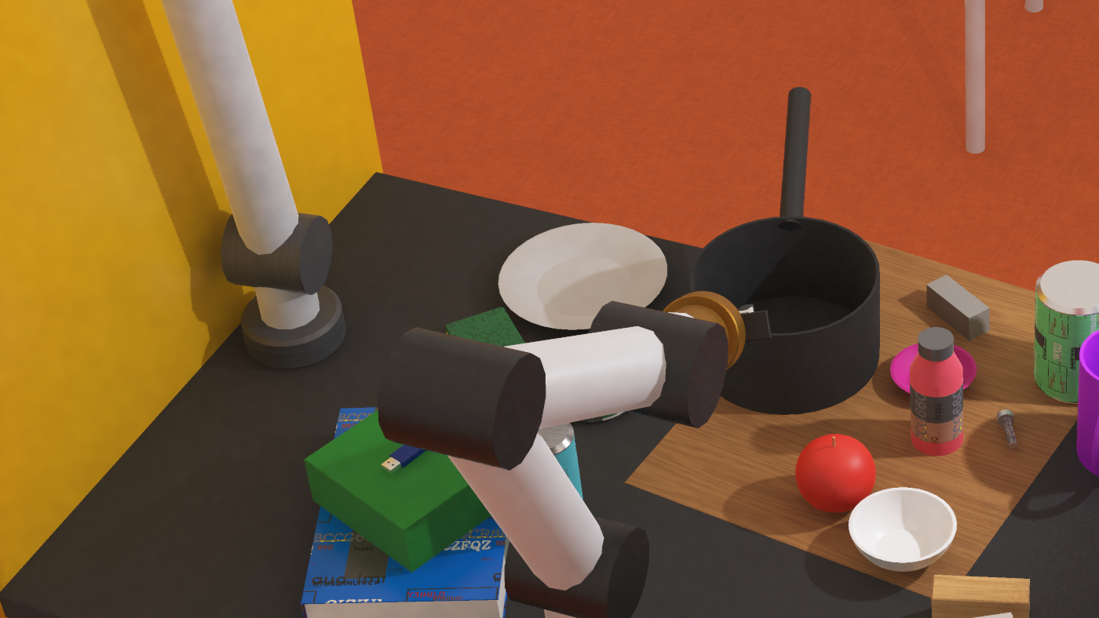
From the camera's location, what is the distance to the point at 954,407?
7.274ft

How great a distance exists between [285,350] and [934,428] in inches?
24.03

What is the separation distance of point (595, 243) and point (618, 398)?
0.708 metres

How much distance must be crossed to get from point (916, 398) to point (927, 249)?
4.626ft

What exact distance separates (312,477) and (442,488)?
0.126 meters

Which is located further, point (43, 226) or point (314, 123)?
point (314, 123)

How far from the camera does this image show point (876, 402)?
230.9cm

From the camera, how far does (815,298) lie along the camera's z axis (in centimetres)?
242.4

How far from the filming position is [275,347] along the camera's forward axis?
241.3 centimetres

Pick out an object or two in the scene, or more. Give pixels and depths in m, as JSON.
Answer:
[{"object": "plug", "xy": [401, 458], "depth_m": 2.180}, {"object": "plate", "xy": [581, 274], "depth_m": 2.490}]

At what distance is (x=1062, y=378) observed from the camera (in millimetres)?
2261

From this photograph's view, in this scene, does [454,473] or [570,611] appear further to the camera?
[454,473]

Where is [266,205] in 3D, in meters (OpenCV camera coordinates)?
(-0.254, -0.093, 2.321)

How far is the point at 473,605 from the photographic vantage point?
2.131 metres

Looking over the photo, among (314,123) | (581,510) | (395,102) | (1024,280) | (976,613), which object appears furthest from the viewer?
(395,102)

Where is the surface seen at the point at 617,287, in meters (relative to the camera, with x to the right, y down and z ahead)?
(0.065, -0.021, 2.469)

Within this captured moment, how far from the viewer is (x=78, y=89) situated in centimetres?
217.9

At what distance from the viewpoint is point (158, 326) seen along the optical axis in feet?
7.768
